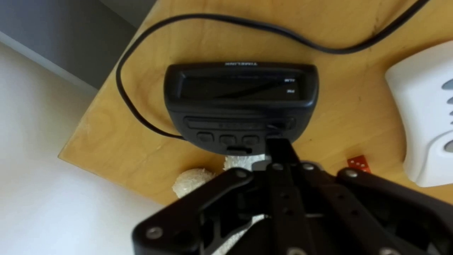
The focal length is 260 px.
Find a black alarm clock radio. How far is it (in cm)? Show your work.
Position in the image: (229, 110)
Edges: (166, 108), (314, 108)
Span in the image = 314 - 166 = 148 px
Real span ~ 9.2 cm
Depth = focal length * real span / span in the image = 260 * 9.2 / 148 = 16.2 cm
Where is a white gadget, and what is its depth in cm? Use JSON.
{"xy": [425, 106], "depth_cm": 15.9}
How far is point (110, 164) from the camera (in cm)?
27.5
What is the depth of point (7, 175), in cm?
28.9
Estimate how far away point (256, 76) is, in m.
0.159
